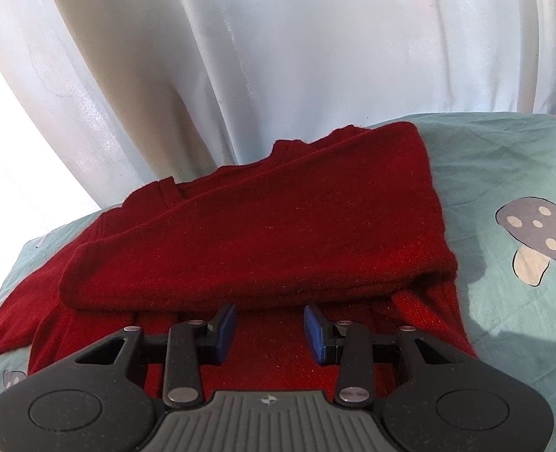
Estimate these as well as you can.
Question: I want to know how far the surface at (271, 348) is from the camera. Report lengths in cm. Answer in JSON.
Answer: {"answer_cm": 15.8}

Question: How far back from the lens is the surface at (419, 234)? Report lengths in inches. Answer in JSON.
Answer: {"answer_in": 6.4}

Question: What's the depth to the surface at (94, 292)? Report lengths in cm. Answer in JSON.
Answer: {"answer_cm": 22.9}

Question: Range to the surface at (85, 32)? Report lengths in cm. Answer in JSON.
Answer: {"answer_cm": 24.4}

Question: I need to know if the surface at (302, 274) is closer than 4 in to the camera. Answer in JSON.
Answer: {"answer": false}

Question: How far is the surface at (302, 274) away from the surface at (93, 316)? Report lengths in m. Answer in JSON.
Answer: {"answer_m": 0.201}

